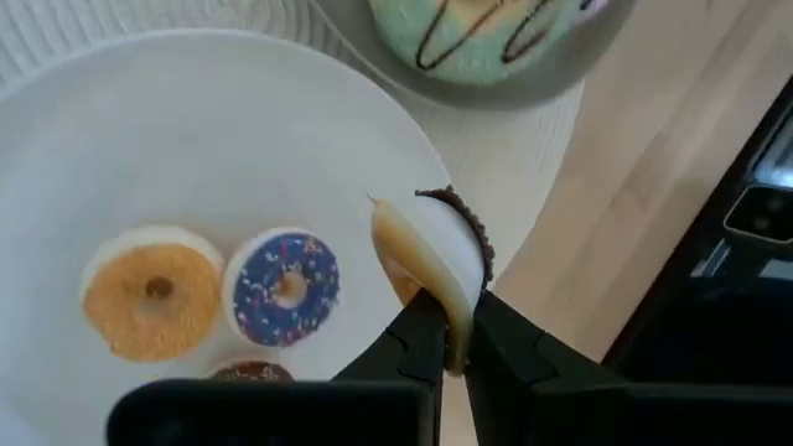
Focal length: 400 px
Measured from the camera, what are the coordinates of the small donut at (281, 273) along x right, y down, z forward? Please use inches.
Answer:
(-1.8, 0.7, 6.1)
